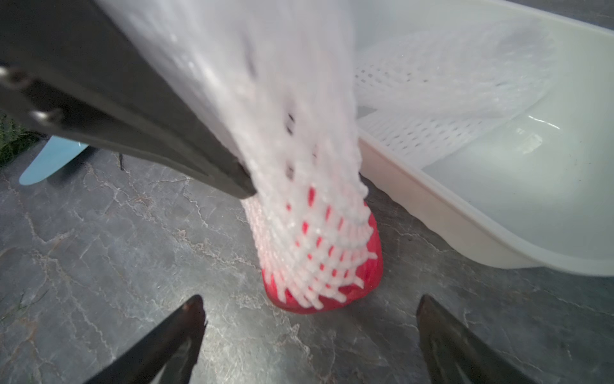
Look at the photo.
### Is the white tub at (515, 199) positioned less than 43 cm from the arm's fingertips? Reply YES or NO.
YES

